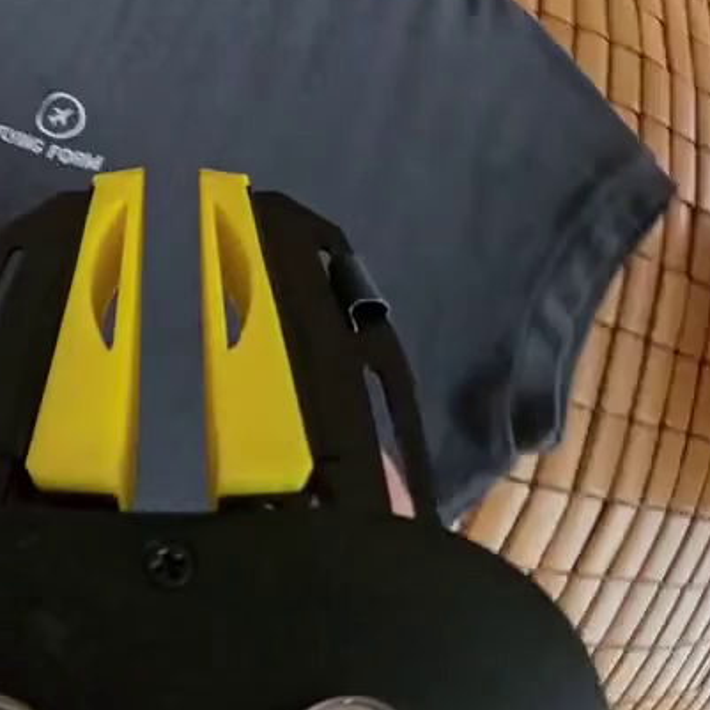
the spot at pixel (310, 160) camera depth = 0.207 meters
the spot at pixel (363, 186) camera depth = 0.211 meters
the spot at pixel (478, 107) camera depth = 0.218 meters
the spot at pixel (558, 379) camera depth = 0.221 meters
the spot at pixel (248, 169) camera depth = 0.203 meters
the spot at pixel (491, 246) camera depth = 0.220 meters
